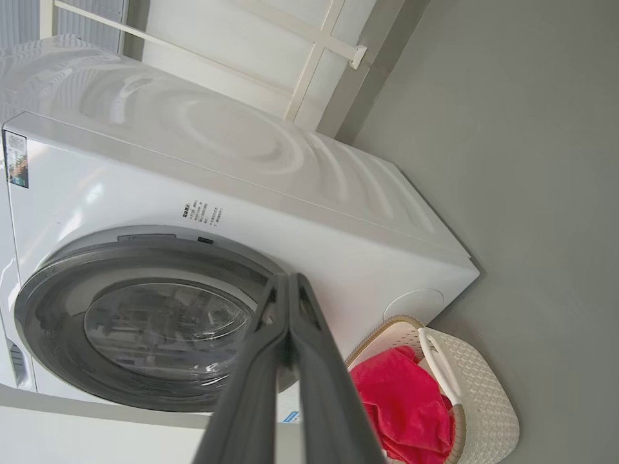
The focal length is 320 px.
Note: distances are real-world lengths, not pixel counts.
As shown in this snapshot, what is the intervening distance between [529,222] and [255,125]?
21.06 inches

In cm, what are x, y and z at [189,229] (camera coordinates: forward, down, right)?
(42.2, -0.3, -16.6)

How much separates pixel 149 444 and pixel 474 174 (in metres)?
2.19

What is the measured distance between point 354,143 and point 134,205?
1.00 m

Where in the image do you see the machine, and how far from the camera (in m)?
(252, 167), 0.506 m

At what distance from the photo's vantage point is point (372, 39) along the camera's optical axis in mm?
1176

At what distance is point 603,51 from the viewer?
0.51 meters

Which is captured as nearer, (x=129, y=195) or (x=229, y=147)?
(x=129, y=195)

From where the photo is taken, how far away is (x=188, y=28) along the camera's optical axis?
46.07 inches

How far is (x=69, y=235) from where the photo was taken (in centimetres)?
40.0

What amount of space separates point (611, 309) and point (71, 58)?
0.93 meters

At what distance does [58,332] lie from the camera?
44.6 cm

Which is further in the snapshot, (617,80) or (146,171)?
(617,80)

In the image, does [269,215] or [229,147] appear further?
[229,147]

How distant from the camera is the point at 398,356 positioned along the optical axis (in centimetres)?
52.0

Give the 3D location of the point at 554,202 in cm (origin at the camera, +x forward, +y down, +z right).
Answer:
(51.8, -4.5, 37.3)

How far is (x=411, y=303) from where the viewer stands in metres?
0.58

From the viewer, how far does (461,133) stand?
0.75 meters
